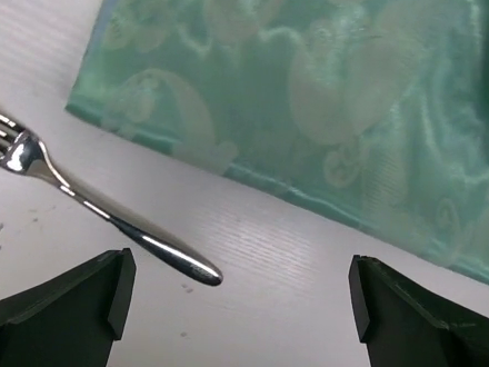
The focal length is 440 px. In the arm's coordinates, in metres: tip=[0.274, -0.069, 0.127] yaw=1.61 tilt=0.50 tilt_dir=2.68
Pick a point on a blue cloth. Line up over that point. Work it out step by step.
Blue cloth: pixel (319, 73)
Going straight down, the gripper lands at: (198, 162)
Offset right in the image ~ 0.070 m
Offset up in the image ~ 0.045 m
Image right, in the arm's axes = (cos(yaw), sin(yaw)) = (cos(1.61), sin(1.61)) = (-0.039, 0.999)
Image up, in the arm's axes = (-sin(yaw), cos(yaw)) = (-0.999, -0.039)
Move = offset right * image right + offset up * image up = 0.070 * (-0.039, 0.999) + 0.045 * (-0.999, -0.039) = (-0.048, 0.068) m
Target = tip + move = (0.274, -0.069) + (-0.048, 0.068) = (0.226, -0.001) m
Distance to move = sqrt((-0.048)**2 + 0.068**2) = 0.083 m
Already lined up (within 0.02 m)? 0.083 >= 0.02, so no
